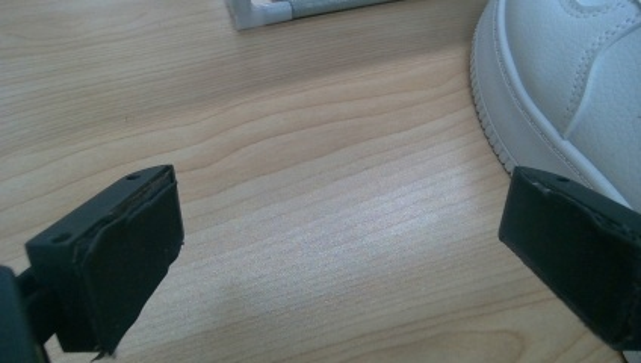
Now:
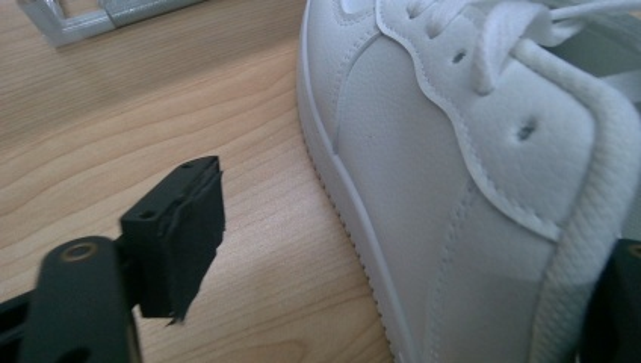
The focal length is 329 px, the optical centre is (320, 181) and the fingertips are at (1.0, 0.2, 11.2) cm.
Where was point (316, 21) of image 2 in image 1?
[532, 16]
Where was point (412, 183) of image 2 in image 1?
out of view
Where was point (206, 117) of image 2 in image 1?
[385, 103]
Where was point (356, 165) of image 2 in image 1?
[603, 148]
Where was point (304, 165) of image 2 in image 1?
[488, 159]
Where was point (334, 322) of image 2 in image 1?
[550, 318]
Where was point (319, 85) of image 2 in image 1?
[547, 73]
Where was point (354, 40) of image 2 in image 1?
[605, 28]
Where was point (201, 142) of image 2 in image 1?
[384, 126]
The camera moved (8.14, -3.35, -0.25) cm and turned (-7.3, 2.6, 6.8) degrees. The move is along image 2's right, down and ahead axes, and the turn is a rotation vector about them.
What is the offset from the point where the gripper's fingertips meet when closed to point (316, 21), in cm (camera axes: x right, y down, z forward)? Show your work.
Match in image 1: (532, 16)
Lens distortion: small
Corrected for the turn = (532, 16) rotated by (7.3, -2.6, -6.8) degrees = (503, -60)
Parallax in x = 503 - 316 = 187 px
Pixels from centre = 503 - 320 = 183 px
Depth = (focal length * move right - pixels from centre * move ahead) / parallax = (329 * 8.14 - 183 * (-0.25)) / 187 = (2678.06 - (-45.75)) / 187 = 2723.81 / 187 = 14.6 cm
Right of the camera = (x - centre x) * depth / focal length = (316 - 320) * 14.6 / 329 = -0.2 cm
Down from the camera = (y - centre y) * depth / focal length = (21 - 181) * 14.6 / 329 = -7.1 cm
Offset = (right, down, depth) - fingertips = (-0.2, -7.1, 14.6) - (1.0, 0.2, 11.2) = (-1.2, -7.3, 3.4) cm
Is that point where the fingertips would close? no
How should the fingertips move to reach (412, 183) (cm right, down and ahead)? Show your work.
Match in image 1: out of view, so can't triangulate
Estimated depth ~ 9.8 cm
Right of the camera = (x - centre x) * depth / focal length = (412 - 320) * 9.8 / 329 = 2.7 cm
Down from the camera = (y - centre y) * depth / focal length = (183 - 181) * 9.8 / 329 = 0.1 cm
Offset = (right, down, depth) - fingertips = (2.7, 0.1, 9.8) - (1.0, 0.2, 11.2) = (1.7, -0.1, -1.4) cm
Is that point where the fingertips would close? yes
